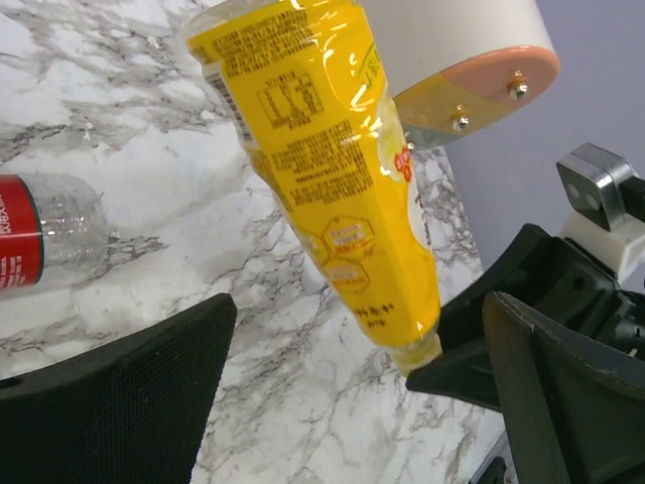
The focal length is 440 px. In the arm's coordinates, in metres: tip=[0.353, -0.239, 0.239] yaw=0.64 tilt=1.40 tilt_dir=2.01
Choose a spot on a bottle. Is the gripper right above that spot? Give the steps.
Bottle: pixel (26, 221)
Going straight down, the gripper lands at: (102, 373)
Offset right in the picture ≈ -0.073 m
Offset up in the picture ≈ 0.061 m
Picture right, in the arm's axes = (cos(yaw), sin(yaw)) = (cos(0.64), sin(0.64)) = (0.802, 0.597)
Picture up, in the arm's axes = (-sin(yaw), cos(yaw)) = (-0.597, 0.802)
Move = offset right * picture right + offset up * picture up = -0.073 * (0.802, 0.597) + 0.061 * (-0.597, 0.802) = (-0.095, 0.005) m
Goal = tip + move = (0.353, -0.239) + (-0.095, 0.005) = (0.258, -0.234) m
Distance to move = sqrt((-0.095)^2 + 0.005^2) = 0.095 m
Lined up (within 0.02 m)? 0.095 >= 0.02, so no
